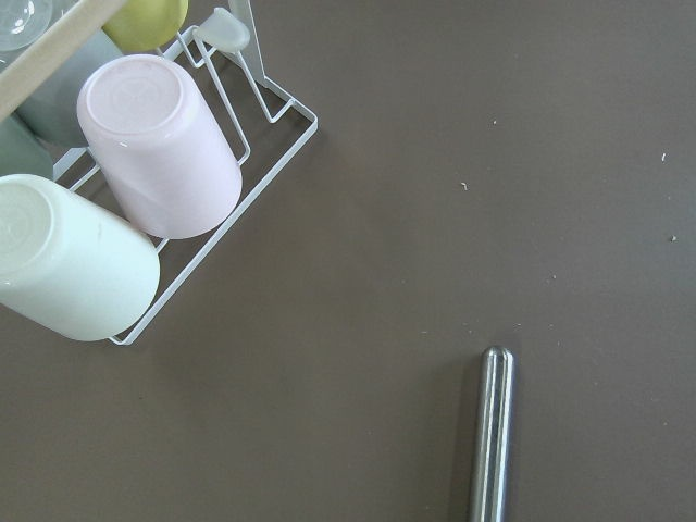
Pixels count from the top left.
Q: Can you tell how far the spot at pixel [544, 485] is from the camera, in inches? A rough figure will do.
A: approx. 15 inches
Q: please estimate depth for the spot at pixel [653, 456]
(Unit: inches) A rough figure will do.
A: approx. 15 inches
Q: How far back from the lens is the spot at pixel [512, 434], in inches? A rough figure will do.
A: approx. 15 inches
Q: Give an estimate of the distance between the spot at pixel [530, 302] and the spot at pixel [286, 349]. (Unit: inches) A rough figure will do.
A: approx. 8 inches
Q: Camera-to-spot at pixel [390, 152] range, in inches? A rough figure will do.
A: approx. 16 inches
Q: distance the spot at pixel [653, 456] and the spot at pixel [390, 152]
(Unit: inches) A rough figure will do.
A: approx. 12 inches
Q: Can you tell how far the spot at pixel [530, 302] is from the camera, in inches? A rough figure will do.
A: approx. 16 inches
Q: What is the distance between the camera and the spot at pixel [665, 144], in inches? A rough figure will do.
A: approx. 17 inches
